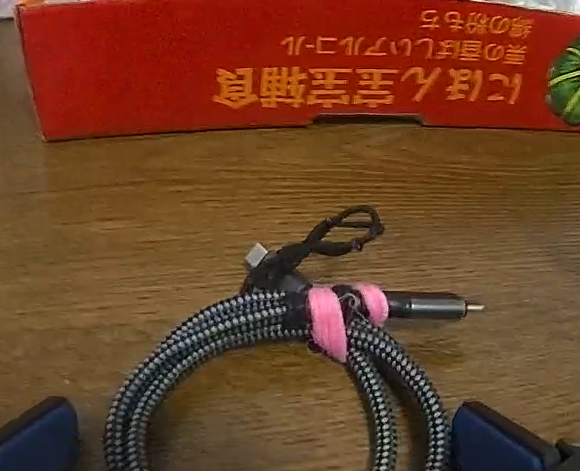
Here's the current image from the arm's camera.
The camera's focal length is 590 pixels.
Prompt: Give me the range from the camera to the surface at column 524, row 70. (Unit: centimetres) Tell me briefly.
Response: The surface at column 524, row 70 sits about 27 centimeters away.

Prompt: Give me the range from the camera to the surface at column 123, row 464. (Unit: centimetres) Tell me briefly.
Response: The surface at column 123, row 464 sits about 13 centimeters away.

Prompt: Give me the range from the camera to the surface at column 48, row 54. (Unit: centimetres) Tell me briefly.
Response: The surface at column 48, row 54 sits about 23 centimeters away.

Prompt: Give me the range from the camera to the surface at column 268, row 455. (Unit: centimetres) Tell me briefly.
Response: The surface at column 268, row 455 sits about 15 centimeters away.

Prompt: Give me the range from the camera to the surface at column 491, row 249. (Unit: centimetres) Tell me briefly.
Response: The surface at column 491, row 249 sits about 22 centimeters away.

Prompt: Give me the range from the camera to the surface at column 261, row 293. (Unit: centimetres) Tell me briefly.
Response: The surface at column 261, row 293 sits about 17 centimeters away.

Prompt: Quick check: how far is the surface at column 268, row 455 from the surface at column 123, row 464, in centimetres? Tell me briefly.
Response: Roughly 4 centimeters in a straight line.

